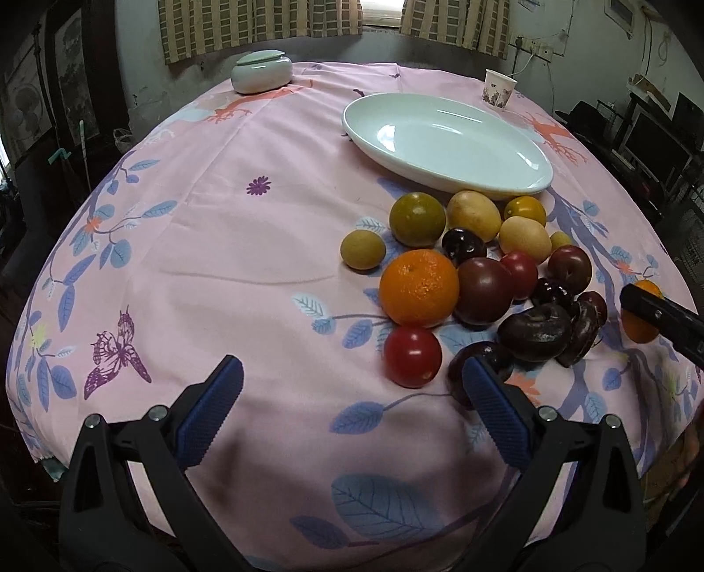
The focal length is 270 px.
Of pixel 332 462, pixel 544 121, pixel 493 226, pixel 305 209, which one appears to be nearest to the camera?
pixel 332 462

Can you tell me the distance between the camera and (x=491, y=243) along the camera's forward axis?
0.640 ft

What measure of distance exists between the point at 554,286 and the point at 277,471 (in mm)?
199

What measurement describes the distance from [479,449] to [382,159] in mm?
221

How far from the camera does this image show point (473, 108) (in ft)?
1.07

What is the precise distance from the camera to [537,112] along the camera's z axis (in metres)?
0.46

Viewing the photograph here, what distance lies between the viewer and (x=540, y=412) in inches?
2.41

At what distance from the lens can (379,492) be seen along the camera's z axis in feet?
0.30

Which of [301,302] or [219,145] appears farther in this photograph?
[219,145]

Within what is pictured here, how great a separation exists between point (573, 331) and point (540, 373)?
3.3 cm

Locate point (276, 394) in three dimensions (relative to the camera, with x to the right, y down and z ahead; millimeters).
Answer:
(-39, 59, 126)

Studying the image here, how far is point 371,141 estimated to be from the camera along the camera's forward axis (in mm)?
275

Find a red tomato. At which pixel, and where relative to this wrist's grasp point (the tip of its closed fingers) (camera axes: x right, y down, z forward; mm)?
[412,357], offset (28, 2, -9)

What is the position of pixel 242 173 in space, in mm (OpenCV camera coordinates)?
(-113, -109, 249)

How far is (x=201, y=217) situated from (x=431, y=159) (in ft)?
0.78

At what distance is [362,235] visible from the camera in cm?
16.9

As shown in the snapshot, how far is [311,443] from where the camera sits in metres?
0.11

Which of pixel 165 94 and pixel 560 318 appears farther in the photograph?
pixel 165 94

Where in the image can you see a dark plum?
[485,353]
